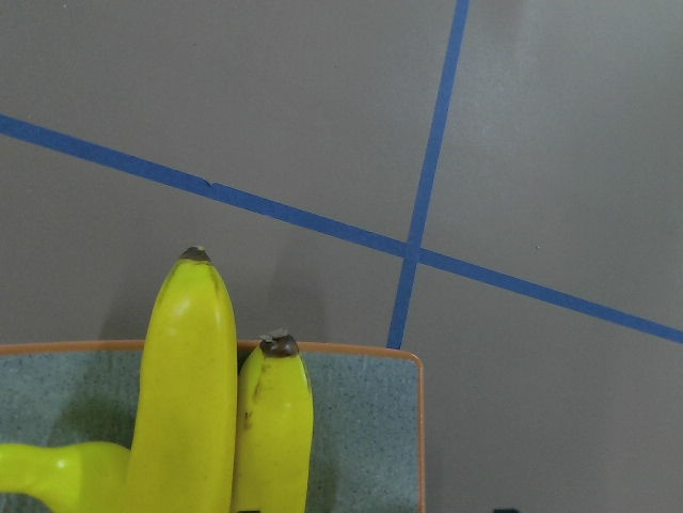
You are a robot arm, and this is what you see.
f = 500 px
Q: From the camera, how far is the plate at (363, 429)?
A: 246 mm.
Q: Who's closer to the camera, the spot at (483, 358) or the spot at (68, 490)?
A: The spot at (68, 490).
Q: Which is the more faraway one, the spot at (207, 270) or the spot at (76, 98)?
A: The spot at (76, 98).
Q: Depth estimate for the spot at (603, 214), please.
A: 381 mm.
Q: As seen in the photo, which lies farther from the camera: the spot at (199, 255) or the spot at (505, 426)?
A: The spot at (505, 426).
